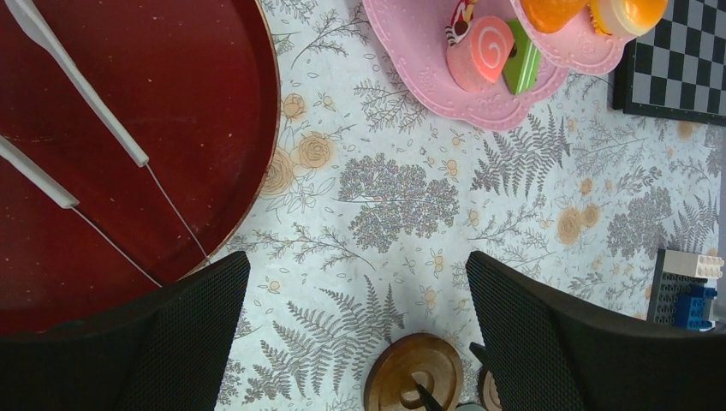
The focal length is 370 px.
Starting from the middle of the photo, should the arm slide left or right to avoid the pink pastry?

Left.

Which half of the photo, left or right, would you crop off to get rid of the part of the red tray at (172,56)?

Left.

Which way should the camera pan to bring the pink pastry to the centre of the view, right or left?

Right.

